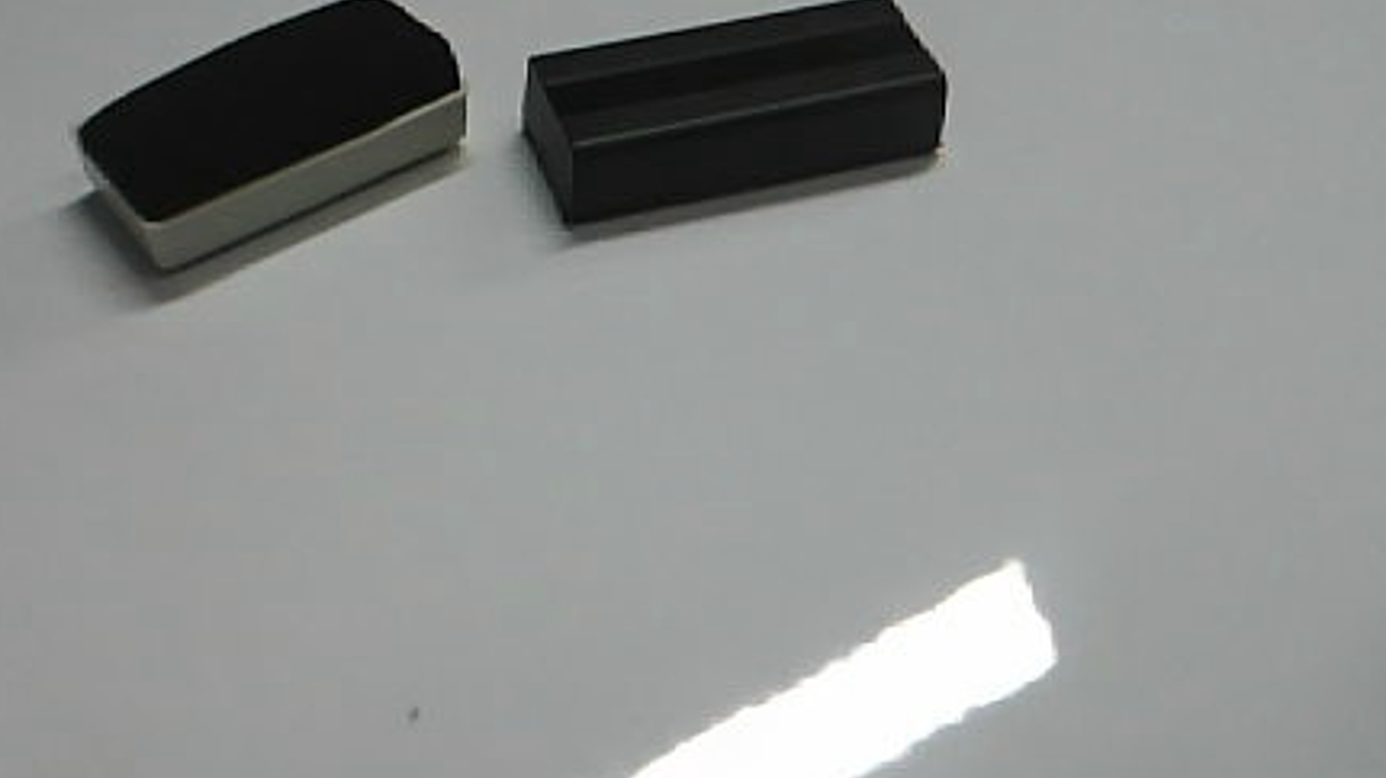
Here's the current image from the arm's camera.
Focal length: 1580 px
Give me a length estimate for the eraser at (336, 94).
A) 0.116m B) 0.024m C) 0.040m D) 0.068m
A)
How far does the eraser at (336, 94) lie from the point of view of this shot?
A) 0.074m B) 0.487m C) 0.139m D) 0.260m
B)
